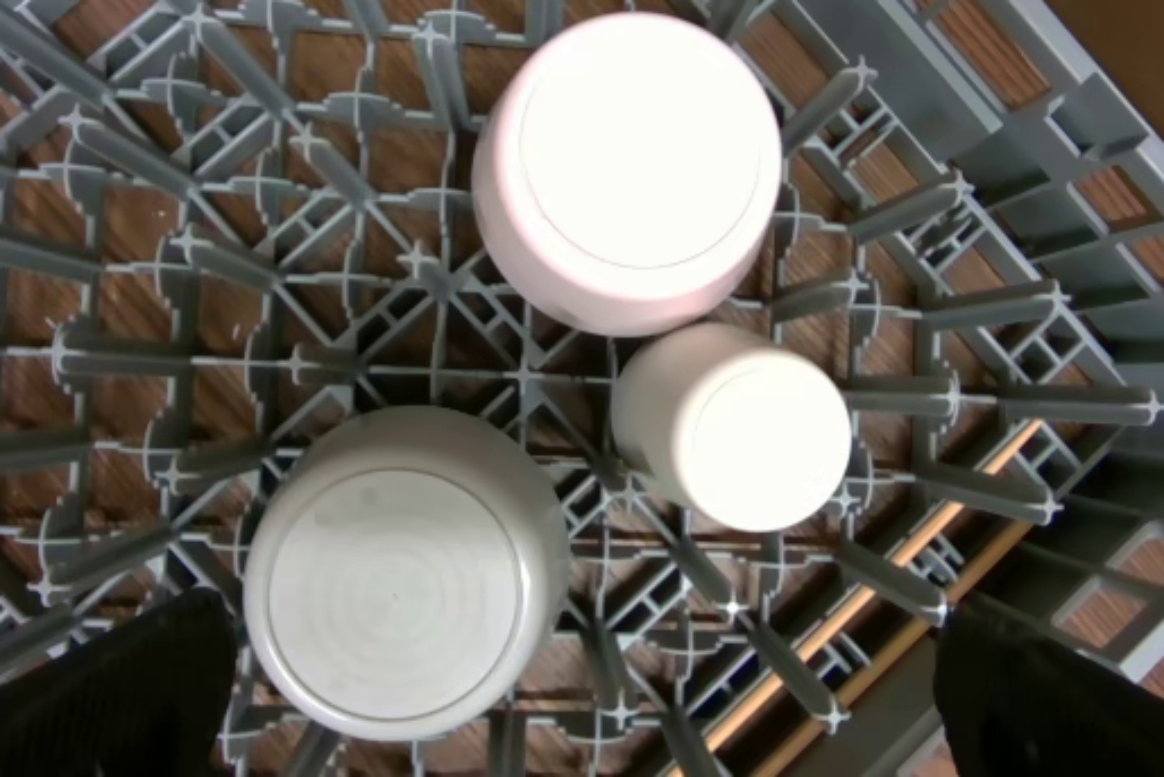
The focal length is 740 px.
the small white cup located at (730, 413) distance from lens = 224mm
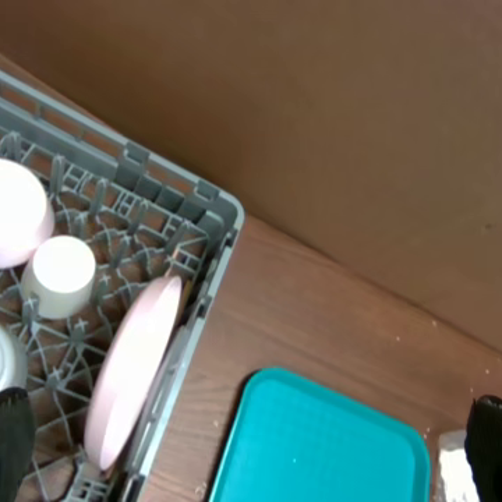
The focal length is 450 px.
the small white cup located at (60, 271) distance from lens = 431mm
